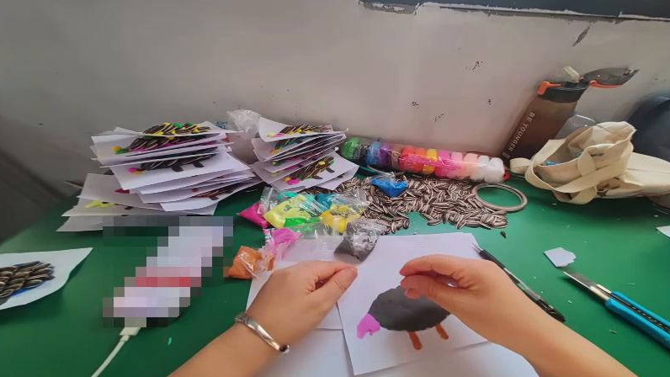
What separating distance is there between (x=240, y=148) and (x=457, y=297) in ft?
1.45

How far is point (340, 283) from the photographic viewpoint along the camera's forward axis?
259mm

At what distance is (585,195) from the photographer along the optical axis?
15.37 inches

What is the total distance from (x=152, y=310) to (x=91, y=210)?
23.2cm

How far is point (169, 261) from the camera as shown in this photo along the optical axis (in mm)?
425

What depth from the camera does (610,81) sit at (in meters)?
0.39

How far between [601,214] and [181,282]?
655mm

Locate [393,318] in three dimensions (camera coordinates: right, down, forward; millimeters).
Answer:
(63, 184, 273)

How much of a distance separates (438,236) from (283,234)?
8.73 inches

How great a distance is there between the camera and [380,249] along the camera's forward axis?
13.68 inches

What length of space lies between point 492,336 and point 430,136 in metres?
0.48

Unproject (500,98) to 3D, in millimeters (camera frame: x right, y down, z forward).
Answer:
(312, -224, 457)

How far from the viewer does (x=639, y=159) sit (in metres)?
0.39

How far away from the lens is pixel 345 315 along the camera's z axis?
0.28m

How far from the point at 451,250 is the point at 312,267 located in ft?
0.68

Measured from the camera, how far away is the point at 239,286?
0.32 m

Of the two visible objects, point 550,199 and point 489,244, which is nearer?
point 489,244

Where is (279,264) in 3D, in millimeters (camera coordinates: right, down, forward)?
(-63, 121, 320)

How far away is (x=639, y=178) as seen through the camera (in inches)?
14.03

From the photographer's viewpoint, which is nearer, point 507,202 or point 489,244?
point 489,244
